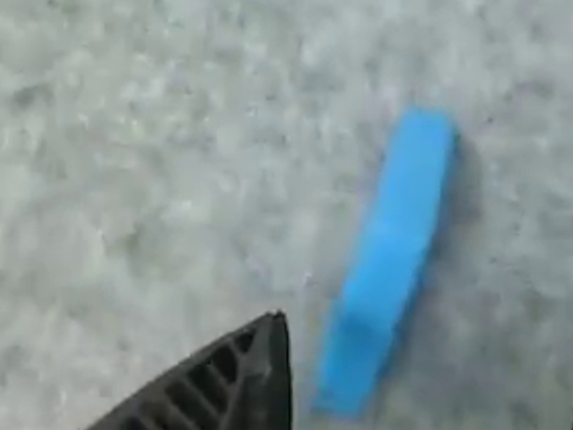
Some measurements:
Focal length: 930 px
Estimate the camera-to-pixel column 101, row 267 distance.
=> Approx. 14.3cm
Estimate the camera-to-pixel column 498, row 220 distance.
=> Approx. 14.3cm
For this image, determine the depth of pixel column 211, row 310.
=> Approx. 14.1cm
